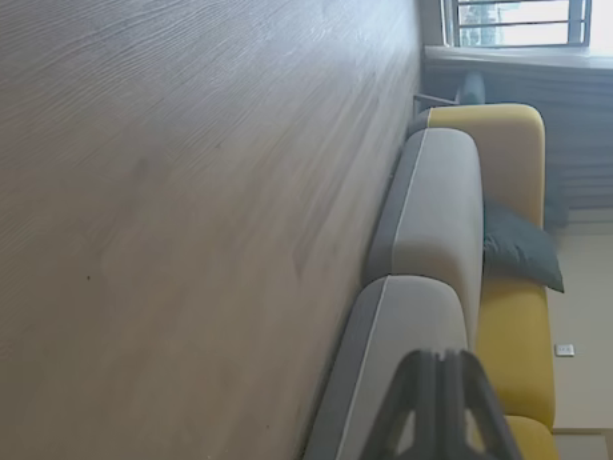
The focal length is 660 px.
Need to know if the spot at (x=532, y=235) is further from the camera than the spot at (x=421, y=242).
Yes

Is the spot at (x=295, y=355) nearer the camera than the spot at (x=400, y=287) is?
Yes

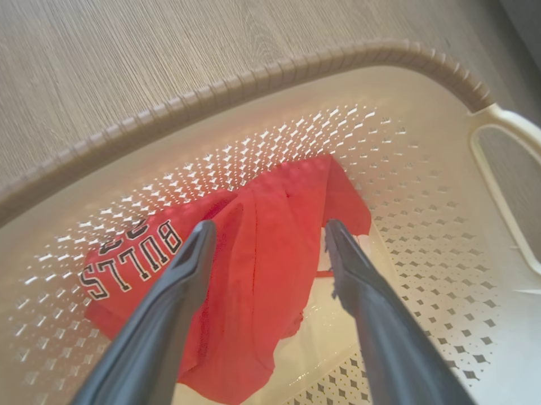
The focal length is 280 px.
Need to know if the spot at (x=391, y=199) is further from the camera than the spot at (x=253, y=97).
Yes

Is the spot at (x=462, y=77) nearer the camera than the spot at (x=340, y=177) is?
Yes

